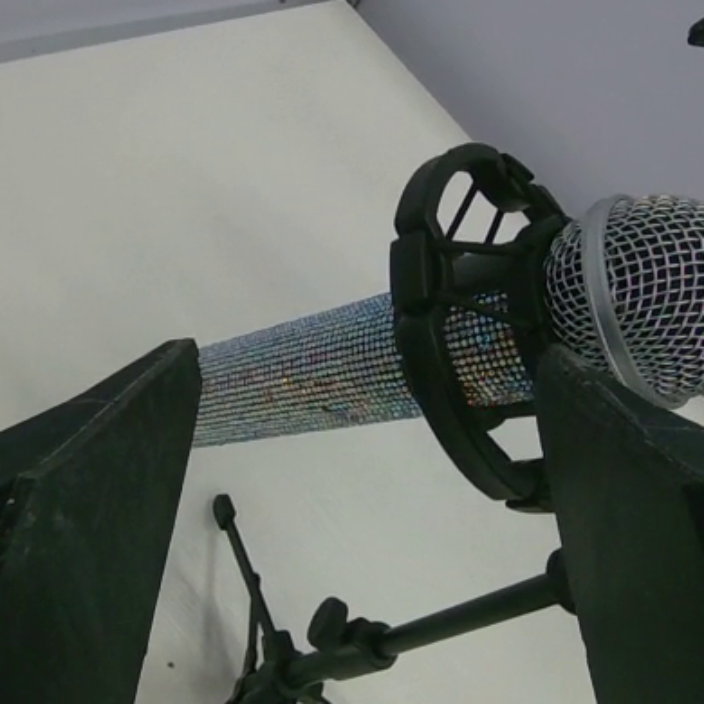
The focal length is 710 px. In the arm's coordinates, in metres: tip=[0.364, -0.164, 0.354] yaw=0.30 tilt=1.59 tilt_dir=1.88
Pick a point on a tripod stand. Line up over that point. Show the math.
Tripod stand: pixel (351, 648)
Spot straight below the gripper: (69, 670)
Gap right in the image ≈ 0.094 m
Gap up in the image ≈ -0.007 m, after correcting for the viewing angle (in raw pixels, the point is above the landing spot)
Image right, in the arm's axes = (cos(yaw), sin(yaw)) = (cos(0.30), sin(0.30)) = (0.955, 0.296)
Image up, in the arm's axes = (-sin(yaw), cos(yaw)) = (-0.296, 0.955)
Move = gap right * image right + gap up * image up = 0.094 * (0.955, 0.296) + (-0.007) * (-0.296, 0.955) = (0.092, 0.021) m
New position = tip + move = (0.364, -0.164) + (0.092, 0.021) = (0.456, -0.143) m
Distance to move = sqrt(0.092^2 + 0.021^2) = 0.094 m
Already lined up (within 0.02 m)? 0.094 >= 0.02, so no
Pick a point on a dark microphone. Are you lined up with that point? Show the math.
Dark microphone: pixel (650, 284)
Spot straight below the gripper: (69, 670)
Gap right in the image ≈ 0.050 m
Gap up in the image ≈ 0.014 m
Image right, in the arm's axes = (cos(yaw), sin(yaw)) = (cos(0.30), sin(0.30)) = (0.955, 0.296)
Image up, in the arm's axes = (-sin(yaw), cos(yaw)) = (-0.296, 0.955)
Move = gap right * image right + gap up * image up = 0.050 * (0.955, 0.296) + 0.014 * (-0.296, 0.955) = (0.044, 0.028) m
New position = tip + move = (0.364, -0.164) + (0.044, 0.028) = (0.408, -0.136) m
Distance to move = sqrt(0.044^2 + 0.028^2) = 0.052 m
Lined up (within 0.02 m)? 0.052 >= 0.02, so no
